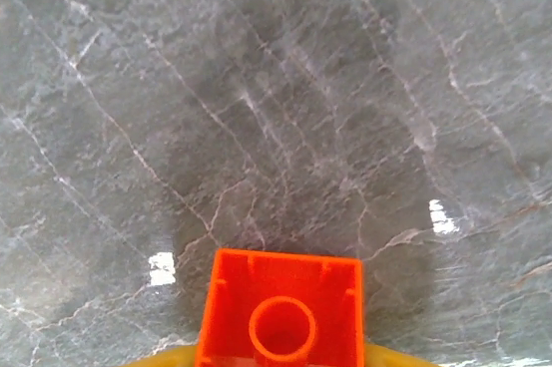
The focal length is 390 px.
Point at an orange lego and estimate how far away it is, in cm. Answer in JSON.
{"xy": [279, 360], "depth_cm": 7.2}
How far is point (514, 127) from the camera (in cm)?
7.6
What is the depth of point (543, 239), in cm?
8.4
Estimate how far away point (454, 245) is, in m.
0.086
